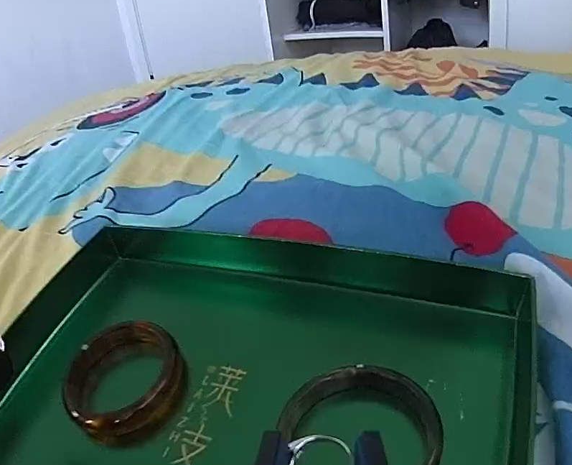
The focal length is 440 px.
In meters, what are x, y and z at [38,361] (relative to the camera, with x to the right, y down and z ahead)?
(-0.172, 0.079, 0.259)

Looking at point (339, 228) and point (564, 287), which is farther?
point (339, 228)

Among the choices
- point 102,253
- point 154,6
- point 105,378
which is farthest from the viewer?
point 154,6

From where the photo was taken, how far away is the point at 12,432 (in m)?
0.21

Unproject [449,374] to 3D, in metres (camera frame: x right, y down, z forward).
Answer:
(0.083, 0.070, 0.204)

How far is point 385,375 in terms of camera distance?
7.69 inches

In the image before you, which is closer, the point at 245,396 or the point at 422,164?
the point at 245,396

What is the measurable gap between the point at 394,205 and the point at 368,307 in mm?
102

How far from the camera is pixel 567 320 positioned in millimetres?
188

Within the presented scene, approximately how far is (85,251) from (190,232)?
3.42 inches

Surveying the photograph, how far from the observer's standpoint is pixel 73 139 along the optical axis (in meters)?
0.71

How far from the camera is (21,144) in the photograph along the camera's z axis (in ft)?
2.75

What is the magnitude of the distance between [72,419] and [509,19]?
4.435 ft

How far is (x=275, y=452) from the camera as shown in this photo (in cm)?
9.4

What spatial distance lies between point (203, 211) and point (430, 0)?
4.646ft

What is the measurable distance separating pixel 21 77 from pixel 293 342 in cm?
210.8

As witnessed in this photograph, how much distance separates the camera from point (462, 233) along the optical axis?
0.28m

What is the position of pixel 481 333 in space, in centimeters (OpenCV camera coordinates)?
(10.8, 5.2, 22.1)

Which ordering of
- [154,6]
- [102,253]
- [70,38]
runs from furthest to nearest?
[154,6] → [70,38] → [102,253]

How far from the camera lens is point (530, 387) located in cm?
15.6

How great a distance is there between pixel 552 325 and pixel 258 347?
0.529ft

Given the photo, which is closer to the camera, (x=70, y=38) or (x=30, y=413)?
(x=30, y=413)

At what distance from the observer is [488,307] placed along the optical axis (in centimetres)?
22.9
